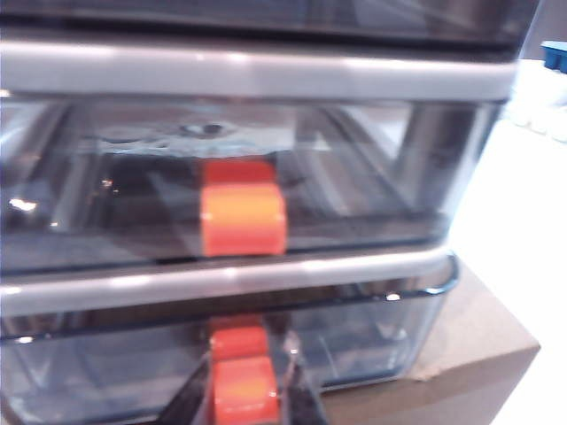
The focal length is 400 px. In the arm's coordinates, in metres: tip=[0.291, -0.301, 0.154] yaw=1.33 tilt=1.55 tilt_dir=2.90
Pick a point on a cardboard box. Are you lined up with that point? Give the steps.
Cardboard box: pixel (477, 354)
Where the gripper would land if lowered vertically: (251, 374)
Offset right in the image ≈ 0.087 m
Offset up in the image ≈ 0.048 m
Image right, in the arm's axes = (cos(yaw), sin(yaw)) = (cos(1.33), sin(1.33)) = (0.238, 0.971)
Image up, in the arm's axes = (-sin(yaw), cos(yaw)) = (-0.971, 0.238)
Move = offset right × image right + offset up × image up = 0.087 × (0.238, 0.971) + 0.048 × (-0.971, 0.238) = (-0.026, 0.096) m
Target = tip + move = (0.291, -0.301) + (-0.026, 0.096) = (0.265, -0.205) m
Distance to move = √((-0.026)² + 0.096²) = 0.099 m
Lined up (within 0.02 m)? 0.099 ≥ 0.02, so no
